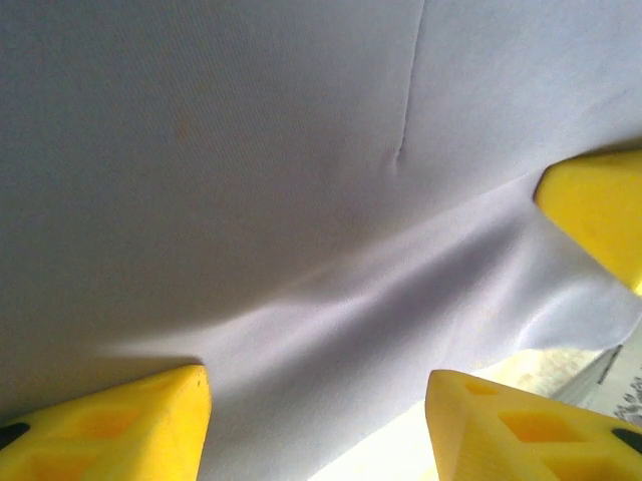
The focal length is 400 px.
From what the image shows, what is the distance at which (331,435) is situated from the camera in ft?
0.408

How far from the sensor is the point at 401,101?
8.4 cm

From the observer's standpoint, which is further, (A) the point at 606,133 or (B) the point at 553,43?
(A) the point at 606,133

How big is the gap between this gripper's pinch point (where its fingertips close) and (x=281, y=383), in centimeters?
1.7

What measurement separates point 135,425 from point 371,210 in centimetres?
6.5

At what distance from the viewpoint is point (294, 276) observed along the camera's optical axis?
93mm

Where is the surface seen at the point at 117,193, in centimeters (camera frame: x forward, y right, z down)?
(6.5, -3.3, -0.8)

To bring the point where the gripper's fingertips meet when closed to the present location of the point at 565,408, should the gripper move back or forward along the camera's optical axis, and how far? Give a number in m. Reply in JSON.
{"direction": "back", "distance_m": 0.023}

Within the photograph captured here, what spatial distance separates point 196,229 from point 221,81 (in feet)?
0.089

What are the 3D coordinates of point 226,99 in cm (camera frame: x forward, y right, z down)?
(6.6, -1.5, -2.4)

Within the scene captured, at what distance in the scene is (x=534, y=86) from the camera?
0.320 ft

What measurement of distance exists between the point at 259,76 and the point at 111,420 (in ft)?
0.221

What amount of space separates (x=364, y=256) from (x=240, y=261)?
35 mm

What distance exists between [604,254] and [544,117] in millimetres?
42

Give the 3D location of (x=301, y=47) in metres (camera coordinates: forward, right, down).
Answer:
(0.067, -0.002, -0.034)

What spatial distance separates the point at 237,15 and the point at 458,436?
83mm

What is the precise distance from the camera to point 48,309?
0.223 feet

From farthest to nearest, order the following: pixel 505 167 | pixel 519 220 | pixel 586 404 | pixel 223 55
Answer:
pixel 586 404 > pixel 519 220 > pixel 505 167 > pixel 223 55

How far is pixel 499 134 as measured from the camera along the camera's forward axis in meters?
0.103

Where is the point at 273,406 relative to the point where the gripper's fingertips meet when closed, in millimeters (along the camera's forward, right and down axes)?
(15, -12, 11)

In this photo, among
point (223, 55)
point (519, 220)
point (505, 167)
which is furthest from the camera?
point (519, 220)

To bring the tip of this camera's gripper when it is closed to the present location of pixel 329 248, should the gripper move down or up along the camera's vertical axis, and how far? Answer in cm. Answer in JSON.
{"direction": "up", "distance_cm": 3.3}

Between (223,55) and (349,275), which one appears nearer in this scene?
(223,55)

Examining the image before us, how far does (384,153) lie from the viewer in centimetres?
8.9

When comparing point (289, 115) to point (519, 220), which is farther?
point (519, 220)

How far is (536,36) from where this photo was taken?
3.49 inches

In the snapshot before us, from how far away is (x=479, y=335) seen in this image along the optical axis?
15.0 centimetres
